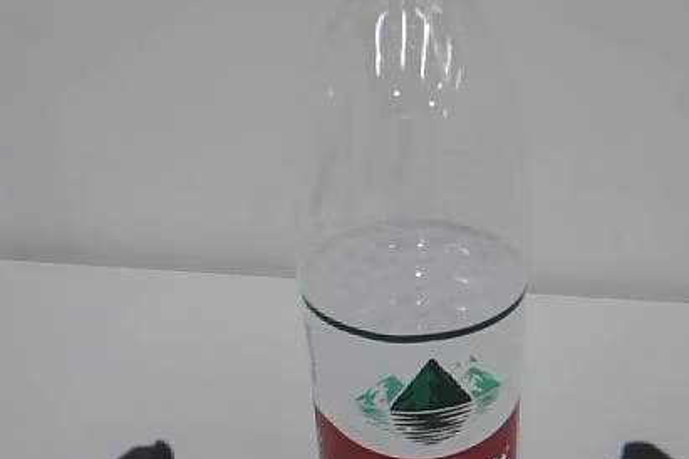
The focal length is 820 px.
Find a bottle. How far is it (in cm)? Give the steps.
Position in the image: (416, 220)
Endpoints: (300, 284), (524, 291)
Span in pixels = √((524 − 300)² + (291 − 284)²) = 224 px
True span ≈ 5.9 cm
Depth = focal length × true span / span in pixels = 820 × 5.9 / 224 = 21.6 cm
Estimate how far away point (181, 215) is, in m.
0.490
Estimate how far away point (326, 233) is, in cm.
20.6
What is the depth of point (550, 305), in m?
0.447
